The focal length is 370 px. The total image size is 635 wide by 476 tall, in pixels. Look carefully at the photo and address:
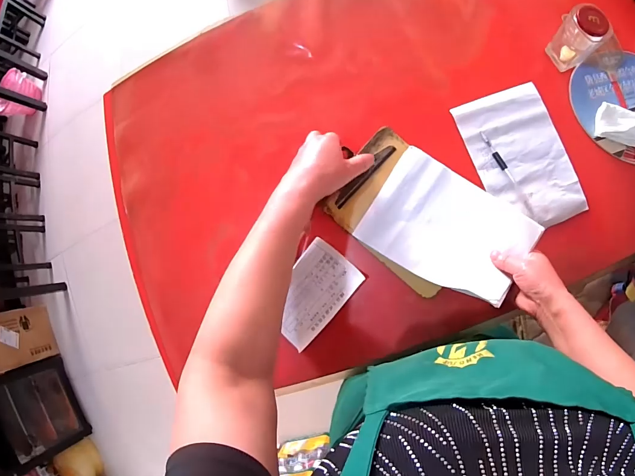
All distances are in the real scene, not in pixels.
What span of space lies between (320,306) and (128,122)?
1.519ft

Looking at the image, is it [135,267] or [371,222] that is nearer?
[371,222]

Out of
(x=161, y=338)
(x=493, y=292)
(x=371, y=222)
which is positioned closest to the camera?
(x=493, y=292)

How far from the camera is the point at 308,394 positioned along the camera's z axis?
535 millimetres

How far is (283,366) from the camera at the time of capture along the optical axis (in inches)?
20.46

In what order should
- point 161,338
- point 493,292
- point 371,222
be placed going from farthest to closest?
point 161,338 → point 371,222 → point 493,292

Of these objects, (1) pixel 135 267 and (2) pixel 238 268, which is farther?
(1) pixel 135 267

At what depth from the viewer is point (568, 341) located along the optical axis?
334mm

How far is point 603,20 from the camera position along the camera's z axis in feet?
1.05

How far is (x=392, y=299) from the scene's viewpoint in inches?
19.70

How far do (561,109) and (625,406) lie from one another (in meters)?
0.45

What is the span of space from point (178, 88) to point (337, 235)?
1.203 feet

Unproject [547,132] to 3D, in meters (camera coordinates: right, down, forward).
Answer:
(0.329, -0.157, 0.452)

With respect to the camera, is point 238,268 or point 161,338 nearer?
point 238,268

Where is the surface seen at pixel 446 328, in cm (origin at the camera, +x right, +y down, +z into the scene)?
(18.1, 13.1, 50.0)

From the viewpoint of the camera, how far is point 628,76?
42.0 cm

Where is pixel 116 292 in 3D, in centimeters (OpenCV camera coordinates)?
(-71.4, 19.1, 116.6)

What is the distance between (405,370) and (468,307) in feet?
0.72

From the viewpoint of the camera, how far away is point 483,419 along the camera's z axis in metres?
0.18

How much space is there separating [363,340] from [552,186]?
0.35m

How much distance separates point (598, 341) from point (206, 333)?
39.1 centimetres

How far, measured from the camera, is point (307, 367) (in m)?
0.52

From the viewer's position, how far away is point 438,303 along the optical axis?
1.607 feet
